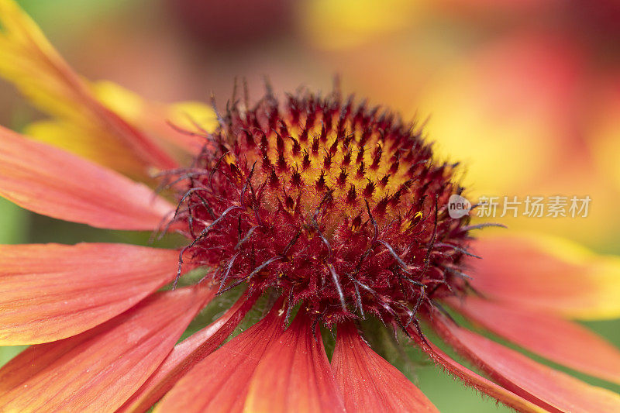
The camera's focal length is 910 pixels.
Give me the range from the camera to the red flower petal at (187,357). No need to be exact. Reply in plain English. The scene depth at the red flower petal at (187,357) is 8 centimeters.
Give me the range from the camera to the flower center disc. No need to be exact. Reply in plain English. The scene depth at the flower center disc is 8 centimeters.
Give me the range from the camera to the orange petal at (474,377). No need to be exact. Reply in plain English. The scene depth at the orange petal at (474,377) is 7 centimeters.
